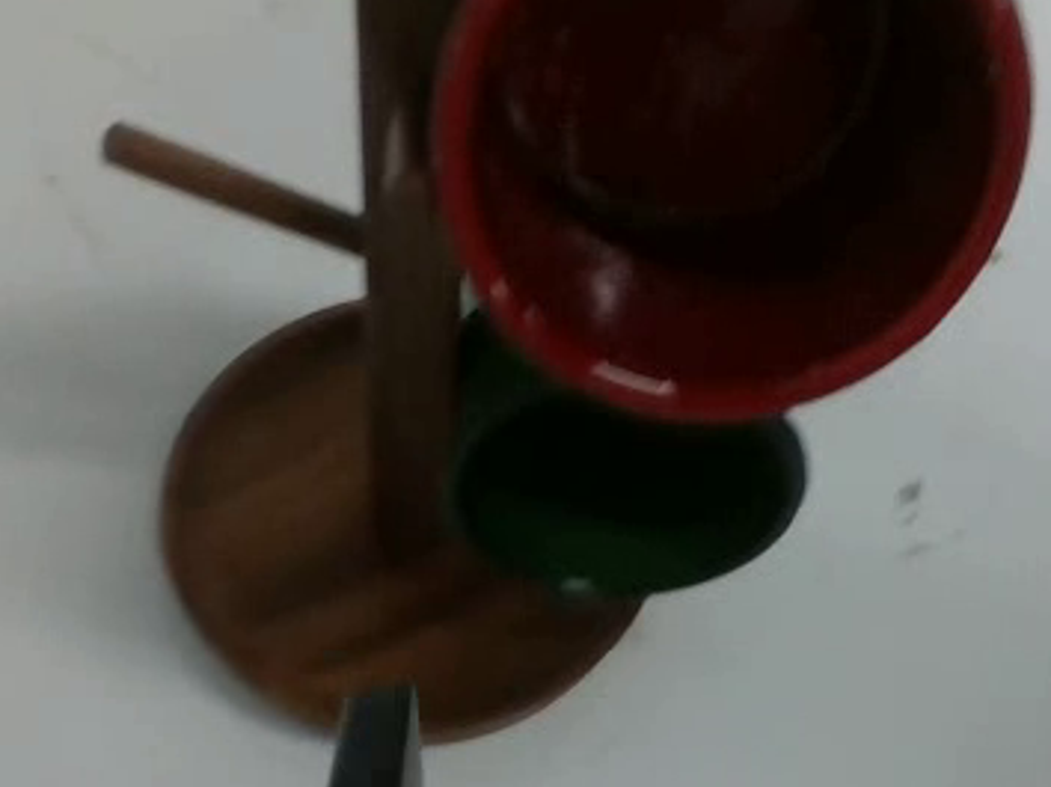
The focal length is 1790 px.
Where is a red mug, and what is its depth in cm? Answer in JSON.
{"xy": [734, 84], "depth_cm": 36.9}
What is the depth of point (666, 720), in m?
0.497
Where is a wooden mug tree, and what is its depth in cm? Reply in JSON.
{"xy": [319, 565], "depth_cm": 49.6}
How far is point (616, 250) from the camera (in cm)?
36.6
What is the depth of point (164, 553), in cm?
49.2
